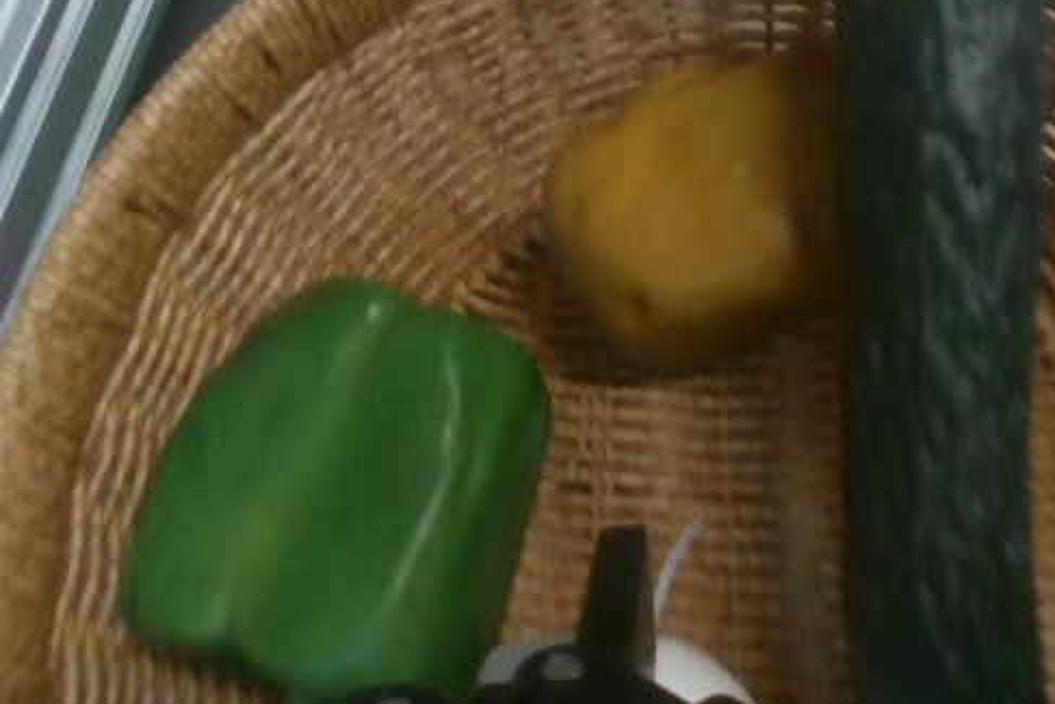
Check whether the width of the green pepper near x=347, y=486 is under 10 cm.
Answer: Yes
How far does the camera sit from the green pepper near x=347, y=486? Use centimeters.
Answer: ~24.1 cm
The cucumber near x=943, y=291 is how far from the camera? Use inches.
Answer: ~8.3 in
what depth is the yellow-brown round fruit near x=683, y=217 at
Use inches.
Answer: ~10.3 in
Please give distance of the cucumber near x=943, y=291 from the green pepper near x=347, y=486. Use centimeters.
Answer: ~11.4 cm
